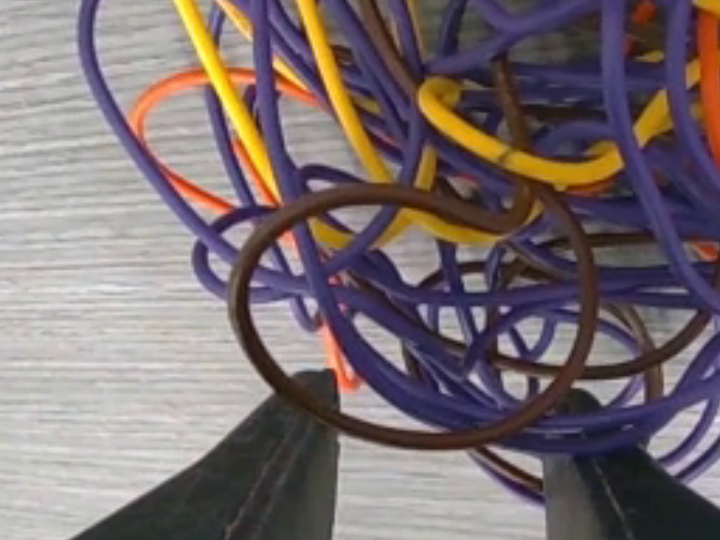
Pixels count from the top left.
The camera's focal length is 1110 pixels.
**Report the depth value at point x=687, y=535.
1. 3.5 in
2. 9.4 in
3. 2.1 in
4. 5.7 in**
1

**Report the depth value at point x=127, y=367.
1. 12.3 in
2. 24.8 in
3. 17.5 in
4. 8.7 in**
4

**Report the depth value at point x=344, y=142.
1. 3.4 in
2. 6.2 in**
2

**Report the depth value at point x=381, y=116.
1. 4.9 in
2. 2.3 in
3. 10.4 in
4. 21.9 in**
1

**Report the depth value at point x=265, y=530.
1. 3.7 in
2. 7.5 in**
1

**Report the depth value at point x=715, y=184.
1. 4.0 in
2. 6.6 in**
1

